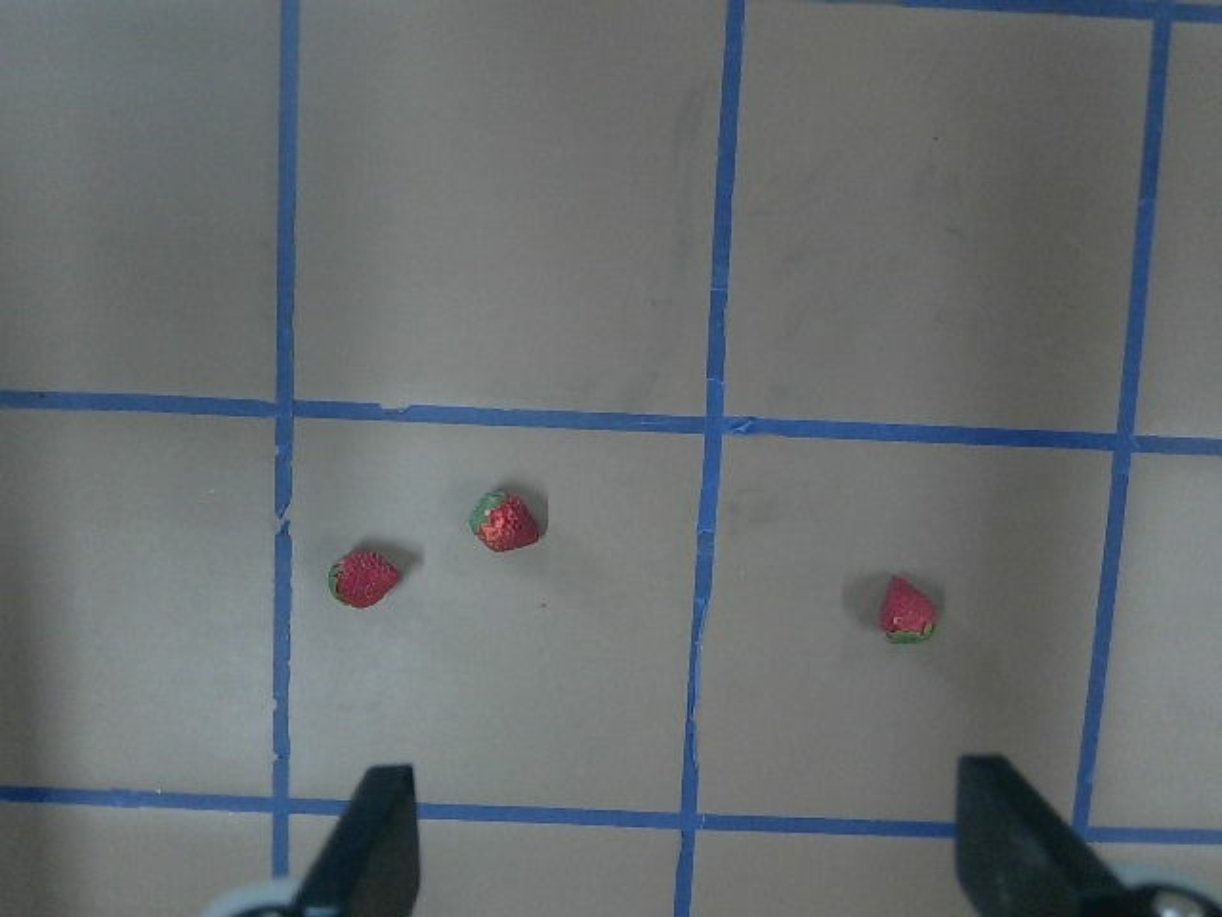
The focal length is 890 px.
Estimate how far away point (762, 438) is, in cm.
50.4
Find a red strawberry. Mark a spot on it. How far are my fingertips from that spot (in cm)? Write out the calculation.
Where the fingertips would meet: at (680, 781), depth ≈ 16.0 cm
Red strawberry: at (363, 577), depth ≈ 48.4 cm
Forward = object depth - fingertip depth = 48.4 - 16.0 = 32.4 cm
Right of the fingertips ≈ -14.8 cm
Down from the fingertips ≈ 0.5 cm
Distance = √(forward² + right² + down²) = √(32.4² + (-14.8)² + 0.5²) = 35.6 cm
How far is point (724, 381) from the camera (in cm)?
50.1
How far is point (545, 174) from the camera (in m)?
0.489
